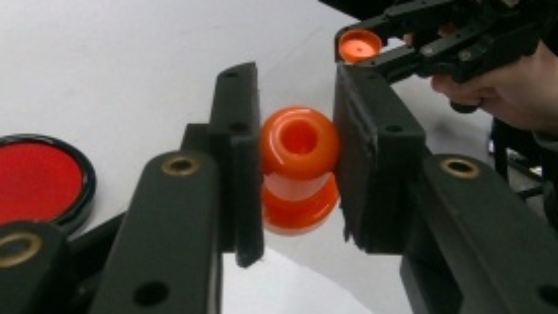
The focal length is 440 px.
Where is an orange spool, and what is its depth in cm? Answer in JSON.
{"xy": [299, 144], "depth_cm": 10.3}
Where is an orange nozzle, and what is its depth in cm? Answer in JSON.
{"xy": [360, 43], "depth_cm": 28.8}
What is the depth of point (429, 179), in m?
0.073
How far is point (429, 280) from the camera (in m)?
0.076
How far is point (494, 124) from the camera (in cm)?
42.4
